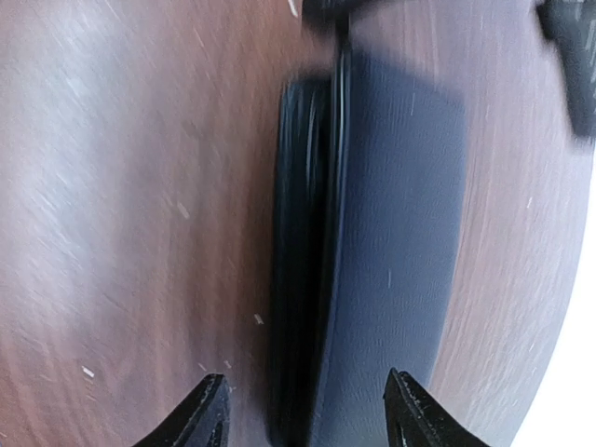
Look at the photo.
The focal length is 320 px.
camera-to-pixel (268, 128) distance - 130 mm
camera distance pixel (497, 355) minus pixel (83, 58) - 180 mm
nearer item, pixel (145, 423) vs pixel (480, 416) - Pixel (145, 423)
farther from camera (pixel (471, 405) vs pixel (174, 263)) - Pixel (471, 405)
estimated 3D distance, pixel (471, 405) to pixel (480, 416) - 56 mm
